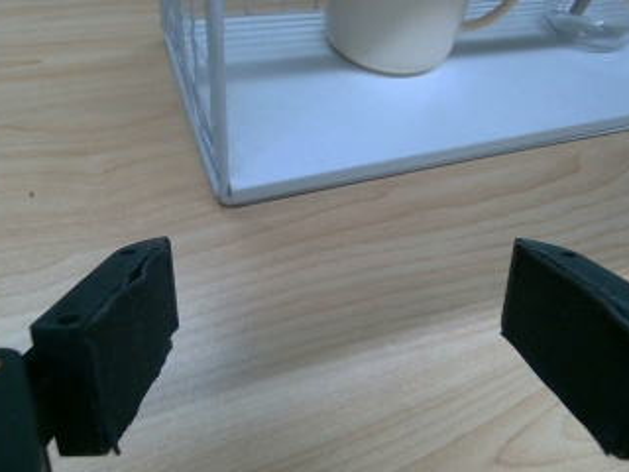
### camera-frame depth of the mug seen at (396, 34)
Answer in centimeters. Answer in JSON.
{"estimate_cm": 24.4}

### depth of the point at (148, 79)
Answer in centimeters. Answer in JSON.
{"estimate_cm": 25.7}

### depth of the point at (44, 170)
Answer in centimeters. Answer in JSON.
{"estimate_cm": 20.4}

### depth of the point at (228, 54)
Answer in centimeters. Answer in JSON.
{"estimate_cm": 26.0}

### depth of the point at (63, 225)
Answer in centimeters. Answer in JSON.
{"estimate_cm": 18.7}

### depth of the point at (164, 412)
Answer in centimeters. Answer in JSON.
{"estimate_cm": 14.9}

